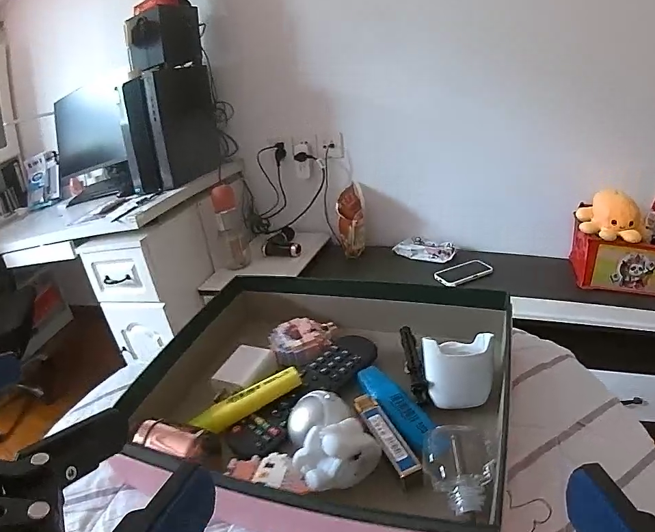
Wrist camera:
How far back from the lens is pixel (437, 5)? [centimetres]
Approx. 102.5 cm
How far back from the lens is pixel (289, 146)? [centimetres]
Approx. 135.7 cm
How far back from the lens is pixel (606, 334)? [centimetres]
Approx. 89.8 cm
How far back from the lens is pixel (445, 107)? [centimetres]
Approx. 114.5 cm
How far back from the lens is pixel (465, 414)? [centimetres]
Approx. 28.7 cm
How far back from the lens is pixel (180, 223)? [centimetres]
Approx. 115.6 cm
